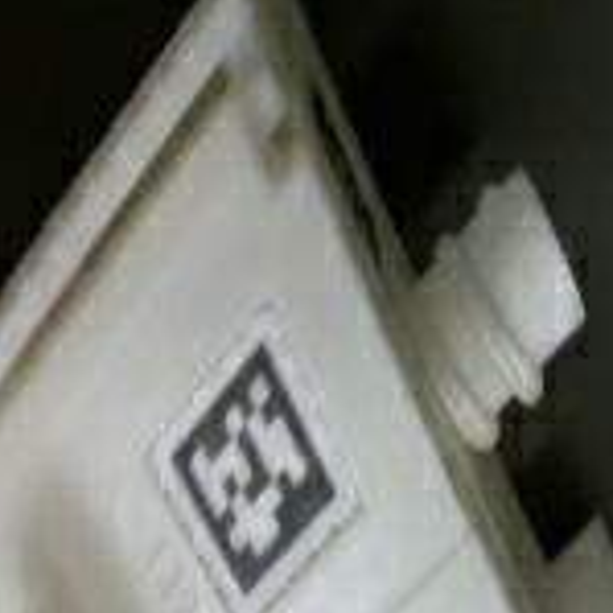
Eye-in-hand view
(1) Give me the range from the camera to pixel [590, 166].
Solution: 154 millimeters
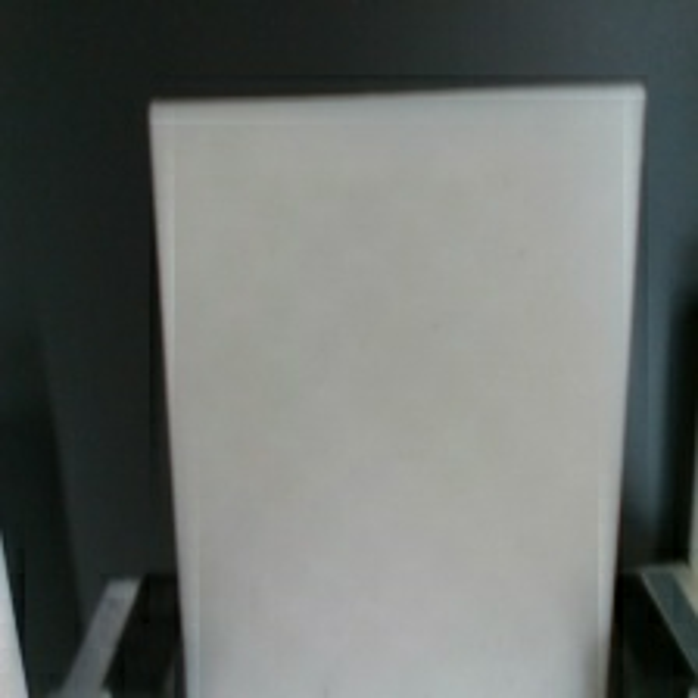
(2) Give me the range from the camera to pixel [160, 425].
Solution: 241 millimeters
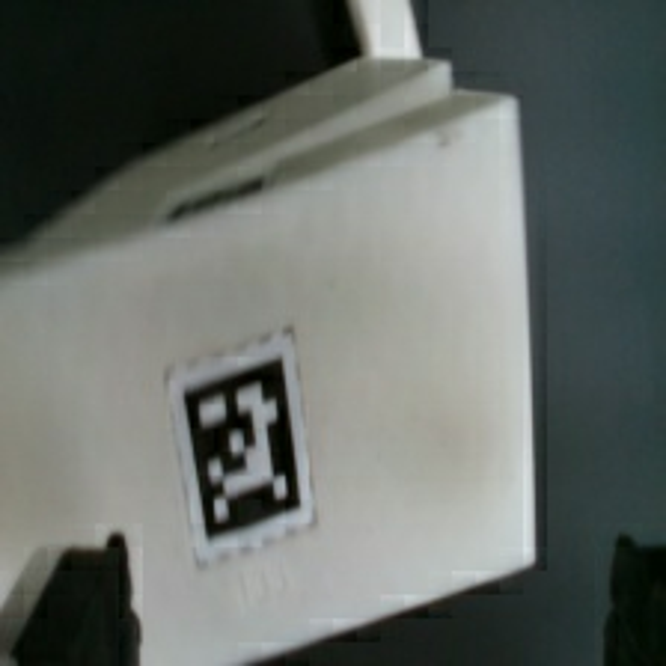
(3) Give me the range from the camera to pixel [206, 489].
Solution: 94 millimeters
